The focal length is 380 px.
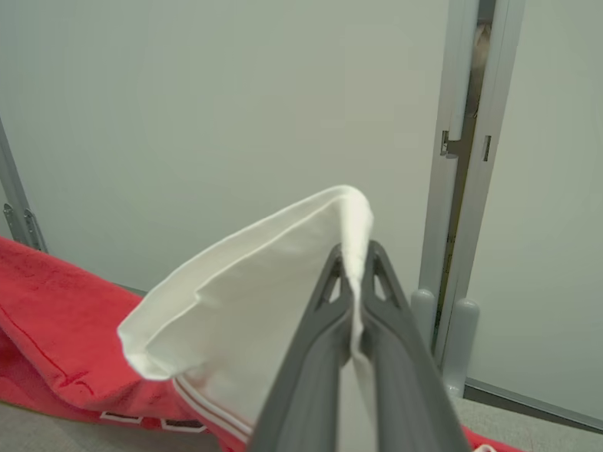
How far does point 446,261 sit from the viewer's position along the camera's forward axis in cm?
58.0

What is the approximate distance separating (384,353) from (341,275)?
0.026 metres

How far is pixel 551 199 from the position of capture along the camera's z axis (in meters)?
0.469

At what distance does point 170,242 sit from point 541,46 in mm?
726

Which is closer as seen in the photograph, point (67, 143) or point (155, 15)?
point (155, 15)

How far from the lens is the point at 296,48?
21.71 inches

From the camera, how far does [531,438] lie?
0.832 feet

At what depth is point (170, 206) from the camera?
0.781 metres

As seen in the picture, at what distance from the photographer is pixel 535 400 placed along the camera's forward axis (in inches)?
23.16

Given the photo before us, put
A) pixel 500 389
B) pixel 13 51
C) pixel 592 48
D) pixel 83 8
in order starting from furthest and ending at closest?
pixel 13 51 > pixel 83 8 > pixel 500 389 > pixel 592 48

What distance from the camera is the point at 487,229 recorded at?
1.718 feet

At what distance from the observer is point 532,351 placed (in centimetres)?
55.9

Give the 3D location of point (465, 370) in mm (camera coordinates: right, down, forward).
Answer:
(284, 251, 629)

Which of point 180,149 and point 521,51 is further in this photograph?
point 180,149

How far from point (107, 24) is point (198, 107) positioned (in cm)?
21.8

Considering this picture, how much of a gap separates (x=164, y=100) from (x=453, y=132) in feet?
1.610

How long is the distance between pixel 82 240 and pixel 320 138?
67.3 cm

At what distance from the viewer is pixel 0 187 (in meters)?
0.995

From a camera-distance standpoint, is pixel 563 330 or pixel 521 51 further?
pixel 563 330

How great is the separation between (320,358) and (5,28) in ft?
3.336

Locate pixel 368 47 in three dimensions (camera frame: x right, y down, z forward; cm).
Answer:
(9.2, -24.2, 50.7)

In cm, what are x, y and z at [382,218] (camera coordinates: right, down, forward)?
(13.0, -1.1, 59.0)

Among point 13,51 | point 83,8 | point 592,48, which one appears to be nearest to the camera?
point 592,48
